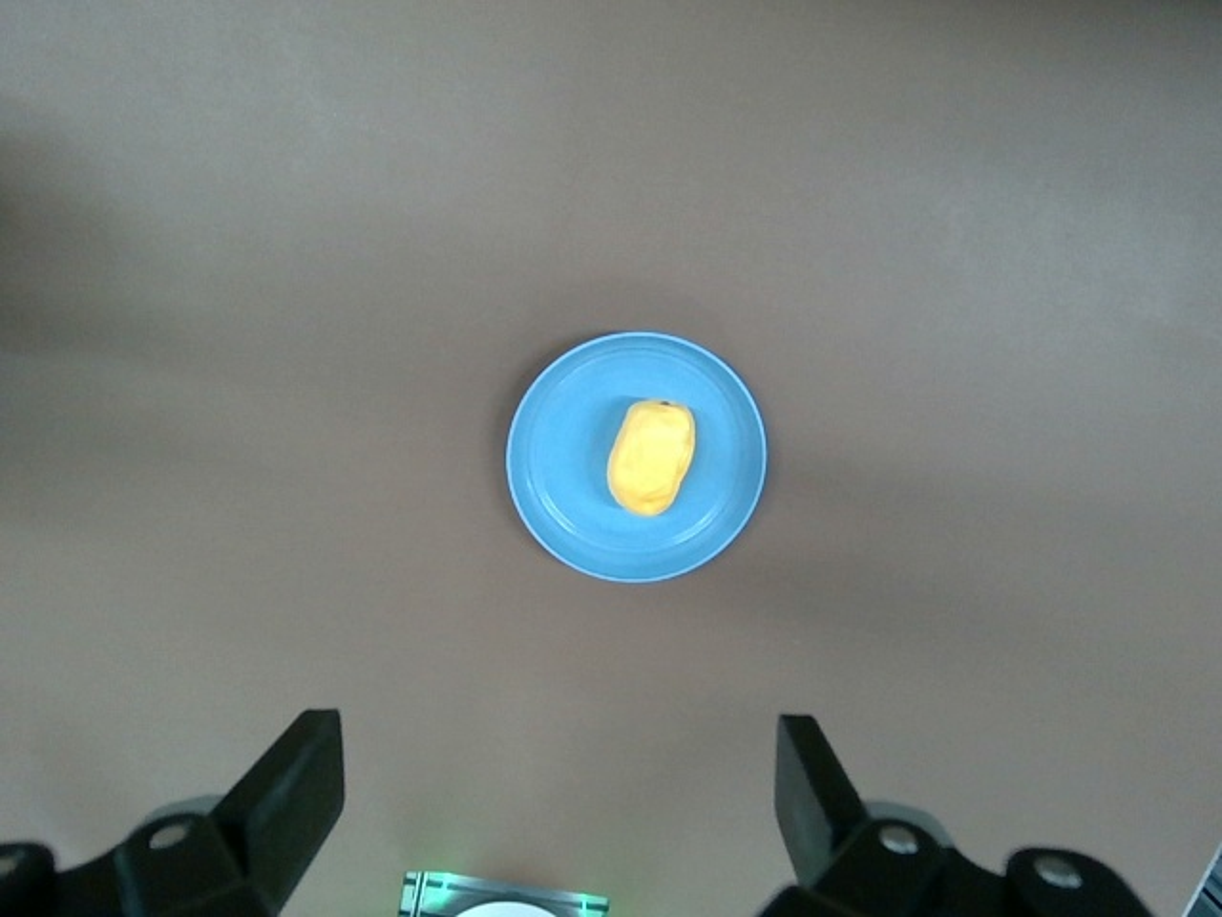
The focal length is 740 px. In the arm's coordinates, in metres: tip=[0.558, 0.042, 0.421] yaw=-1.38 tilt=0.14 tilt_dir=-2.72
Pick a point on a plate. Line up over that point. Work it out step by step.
Plate: pixel (569, 415)
Spot straight below the gripper: (578, 406)
Error right in the picture ~ -0.007 m
Error up in the picture ~ -0.008 m
Picture right, in the arm's axes = (cos(yaw), sin(yaw)) = (cos(-1.38), sin(-1.38)) = (0.190, -0.982)
Picture up, in the arm's axes = (-sin(yaw), cos(yaw)) = (0.982, 0.190)
Move = error right * picture right + error up * picture up = -0.007 * (0.190, -0.982) + (-0.008) * (0.982, 0.190) = (-0.009, 0.005) m
Target = tip + move = (0.558, 0.042) + (-0.009, 0.005) = (0.549, 0.047) m
Length of the move = sqrt((-0.009)**2 + 0.005**2) = 0.010 m
Lined up before the move (within 0.02 m)? 0.010 < 0.02, so yes
